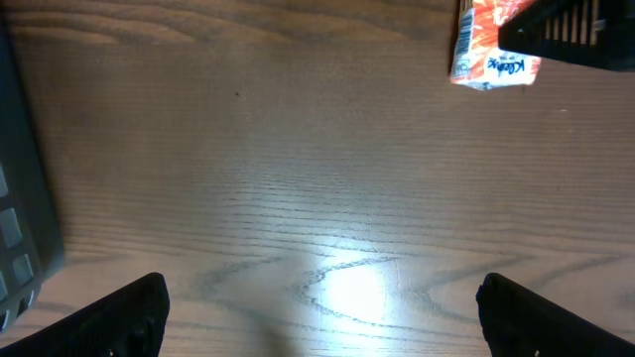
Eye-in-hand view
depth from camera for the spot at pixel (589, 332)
Somewhere near 62 mm.
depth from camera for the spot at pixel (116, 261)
Somewhere near 295 mm.
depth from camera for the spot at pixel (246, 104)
Somewhere near 259 mm.
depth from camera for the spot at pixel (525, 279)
Somewhere near 293 mm.
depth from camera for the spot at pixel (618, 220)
Somewhere near 277 mm.
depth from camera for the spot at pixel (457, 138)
Somewhere near 263 mm.
